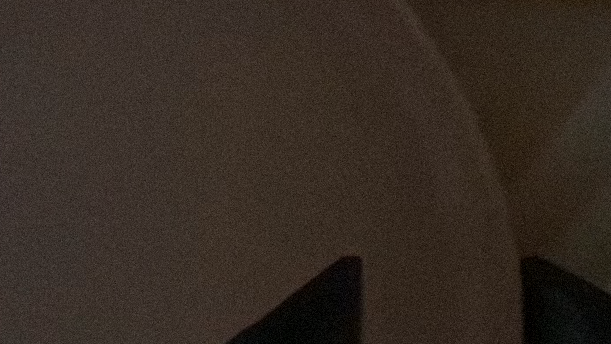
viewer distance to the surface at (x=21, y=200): 135 millimeters
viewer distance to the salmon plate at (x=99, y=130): 126 millimeters
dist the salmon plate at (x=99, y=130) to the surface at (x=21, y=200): 26 millimeters
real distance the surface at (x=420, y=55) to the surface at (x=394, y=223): 32 millimeters
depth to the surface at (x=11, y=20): 130 millimeters
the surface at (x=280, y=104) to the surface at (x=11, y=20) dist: 61 millimeters
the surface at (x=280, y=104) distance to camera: 112 millimeters
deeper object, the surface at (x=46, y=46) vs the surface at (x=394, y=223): the surface at (x=46, y=46)
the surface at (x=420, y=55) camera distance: 102 millimeters
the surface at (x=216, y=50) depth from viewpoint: 115 millimeters
